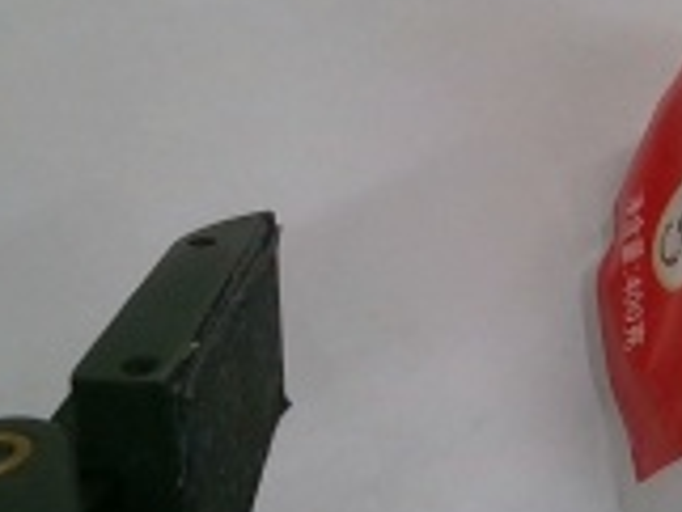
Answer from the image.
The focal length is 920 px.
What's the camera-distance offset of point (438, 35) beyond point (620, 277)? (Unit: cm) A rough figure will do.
Around 4 cm
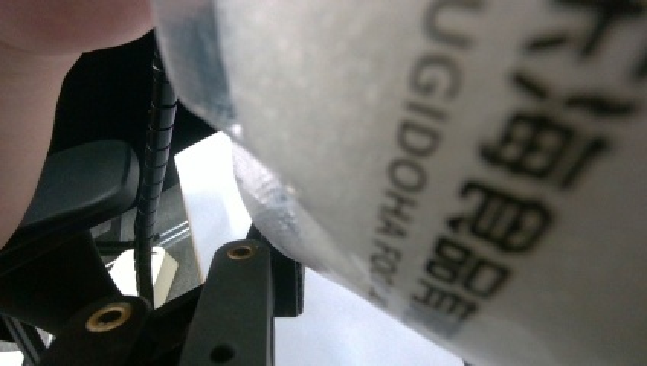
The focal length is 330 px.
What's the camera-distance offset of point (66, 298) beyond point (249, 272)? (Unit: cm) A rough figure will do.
Around 21 cm
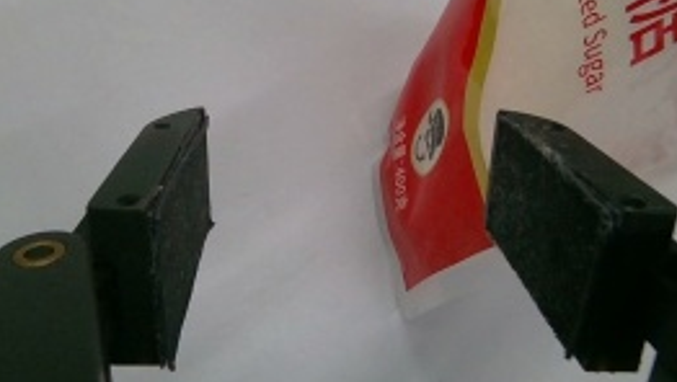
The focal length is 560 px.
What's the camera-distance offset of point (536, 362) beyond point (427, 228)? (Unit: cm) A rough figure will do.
Around 3 cm
